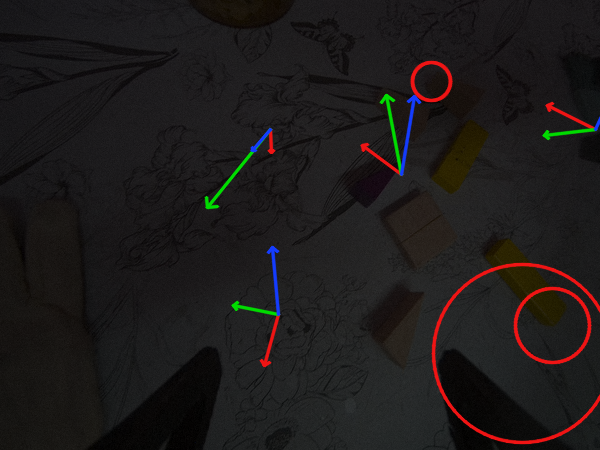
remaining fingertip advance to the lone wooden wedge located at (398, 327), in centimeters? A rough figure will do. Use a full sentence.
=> The along-axis distance from the fingertips to the lone wooden wedge located at (398, 327) works out to 10 centimetres.
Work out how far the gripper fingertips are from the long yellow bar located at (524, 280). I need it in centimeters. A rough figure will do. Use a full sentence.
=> The separation between the fingertips and the long yellow bar located at (524, 280) measures 27 centimetres.
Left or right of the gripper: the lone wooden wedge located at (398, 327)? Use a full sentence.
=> Relative to the gripper, the lone wooden wedge located at (398, 327) is on the right.
